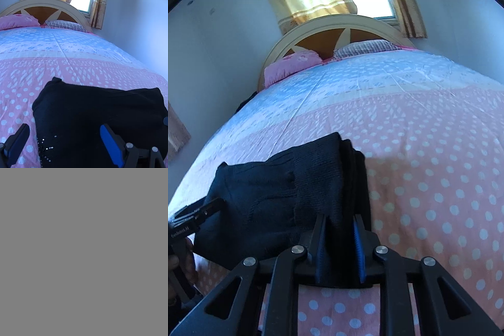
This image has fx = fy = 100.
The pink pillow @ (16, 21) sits 0.864 meters from the camera.
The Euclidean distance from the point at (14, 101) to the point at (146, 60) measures 1.839 meters.
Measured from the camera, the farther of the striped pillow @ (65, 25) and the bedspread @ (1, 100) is the striped pillow.
